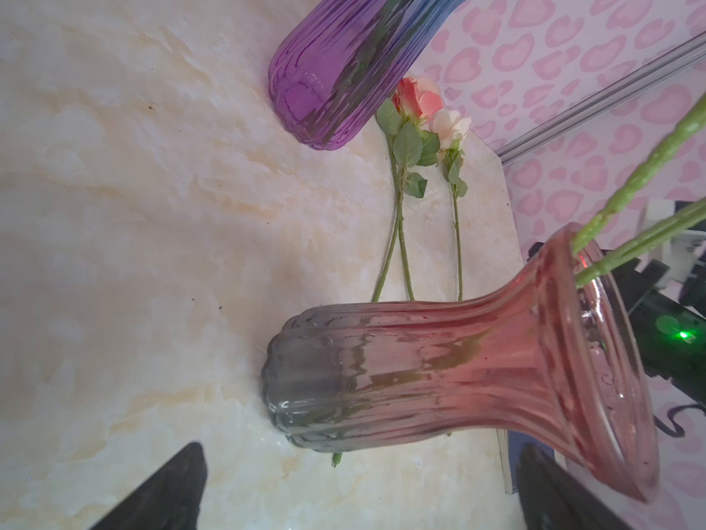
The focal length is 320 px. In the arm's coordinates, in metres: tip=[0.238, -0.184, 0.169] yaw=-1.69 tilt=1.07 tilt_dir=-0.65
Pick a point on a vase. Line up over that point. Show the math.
Vase: at (522, 359)
Where the gripper would land: (179, 442)
Offset right in the image: about 0.053 m
Offset up in the image: about 0.030 m
Image right, in the arm's axes = (cos(yaw), sin(yaw)) = (cos(-1.69), sin(-1.69)) = (-0.119, -0.993)
Image up, in the arm's axes = (-sin(yaw), cos(yaw)) = (0.993, -0.119)
Move = offset right * image right + offset up * image up = 0.053 * (-0.119, -0.993) + 0.030 * (0.993, -0.119) = (0.023, -0.056) m
Target = tip + move = (0.238, -0.184) + (0.023, -0.056) = (0.261, -0.240) m
Length of the move = sqrt(0.023^2 + (-0.056)^2) = 0.061 m
Already lined up (within 0.02 m)? 0.061 >= 0.02, so no
